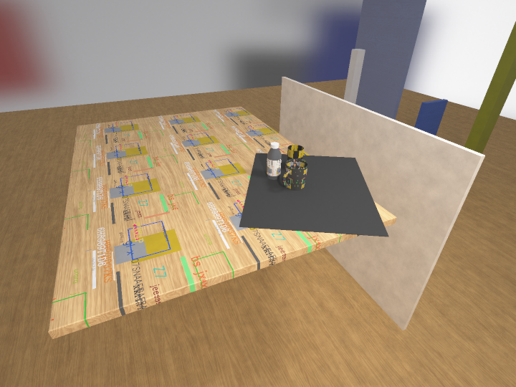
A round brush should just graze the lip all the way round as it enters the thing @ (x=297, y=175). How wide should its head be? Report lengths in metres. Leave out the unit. 0.074
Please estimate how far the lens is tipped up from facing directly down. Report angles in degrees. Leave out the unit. 58
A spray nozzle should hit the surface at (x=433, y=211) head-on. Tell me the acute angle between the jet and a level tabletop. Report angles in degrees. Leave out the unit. 0
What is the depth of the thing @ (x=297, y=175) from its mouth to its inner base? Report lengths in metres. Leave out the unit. 0.084
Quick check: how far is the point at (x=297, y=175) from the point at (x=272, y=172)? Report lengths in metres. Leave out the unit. 0.118
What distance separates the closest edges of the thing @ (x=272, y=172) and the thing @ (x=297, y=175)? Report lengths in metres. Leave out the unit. 0.038
